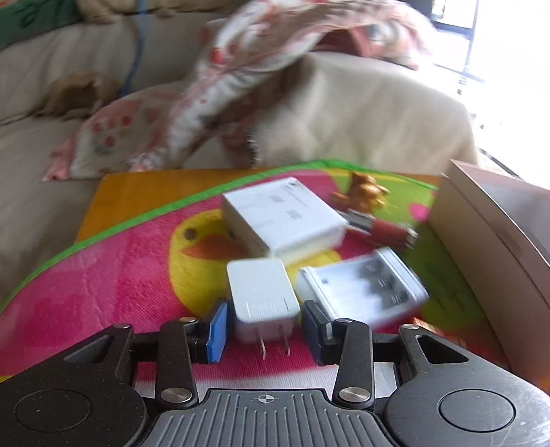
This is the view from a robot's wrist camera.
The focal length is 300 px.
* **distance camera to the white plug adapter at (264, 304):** 5.3 in
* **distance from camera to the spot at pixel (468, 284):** 8.3 in
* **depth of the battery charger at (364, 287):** 7.1 in
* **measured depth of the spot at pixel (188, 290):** 6.8 in
